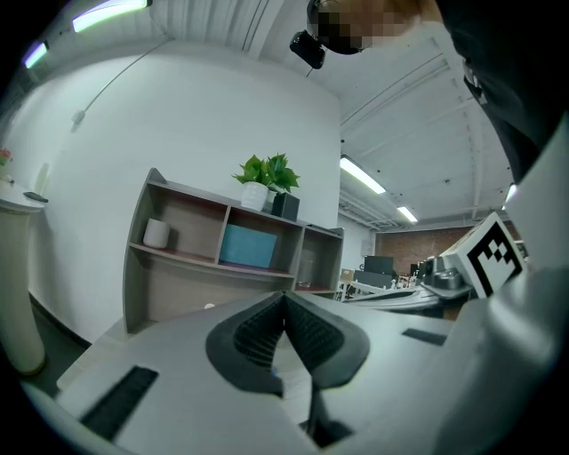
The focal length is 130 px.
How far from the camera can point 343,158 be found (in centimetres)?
156.9

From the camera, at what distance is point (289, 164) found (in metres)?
0.710

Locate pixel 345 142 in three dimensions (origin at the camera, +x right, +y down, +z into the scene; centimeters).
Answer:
(97.1, -130.9, 176.7)

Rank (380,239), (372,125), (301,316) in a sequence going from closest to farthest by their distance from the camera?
(301,316) → (372,125) → (380,239)

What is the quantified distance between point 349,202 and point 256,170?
3505 mm

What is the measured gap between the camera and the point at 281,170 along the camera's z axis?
52.9 cm

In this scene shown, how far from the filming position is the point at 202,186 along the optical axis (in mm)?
518

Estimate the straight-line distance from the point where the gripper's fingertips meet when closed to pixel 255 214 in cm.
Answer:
41.6

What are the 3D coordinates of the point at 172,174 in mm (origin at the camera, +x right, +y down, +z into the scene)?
(-482, -228, 465)

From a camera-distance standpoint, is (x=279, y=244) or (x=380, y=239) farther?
(x=380, y=239)

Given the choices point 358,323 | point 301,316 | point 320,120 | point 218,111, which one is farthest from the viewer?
point 320,120

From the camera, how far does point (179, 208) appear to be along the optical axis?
474 mm

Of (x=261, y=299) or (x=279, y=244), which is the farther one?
(x=279, y=244)

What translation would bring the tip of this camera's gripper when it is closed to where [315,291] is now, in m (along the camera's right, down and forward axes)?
(0.138, 0.240, 0.448)

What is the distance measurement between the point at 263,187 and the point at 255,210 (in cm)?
9.1

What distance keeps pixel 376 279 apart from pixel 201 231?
278.6 centimetres

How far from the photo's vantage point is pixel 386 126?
1.260 m

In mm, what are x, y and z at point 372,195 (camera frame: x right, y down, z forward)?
(2299, -789, 2997)

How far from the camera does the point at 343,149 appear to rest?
1.928 m

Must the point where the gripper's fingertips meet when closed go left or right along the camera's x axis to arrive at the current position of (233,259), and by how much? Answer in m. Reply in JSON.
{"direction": "left", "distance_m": 0.202}

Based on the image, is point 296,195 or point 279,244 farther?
point 296,195

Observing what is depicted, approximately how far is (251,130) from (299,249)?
2.214ft

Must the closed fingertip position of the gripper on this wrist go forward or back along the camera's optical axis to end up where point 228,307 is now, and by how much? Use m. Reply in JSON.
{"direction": "back", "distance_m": 0.037}

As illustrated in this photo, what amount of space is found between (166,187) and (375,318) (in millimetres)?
556

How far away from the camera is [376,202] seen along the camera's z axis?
10.598ft

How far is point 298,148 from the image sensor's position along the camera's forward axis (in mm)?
749

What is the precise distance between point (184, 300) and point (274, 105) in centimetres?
121.3
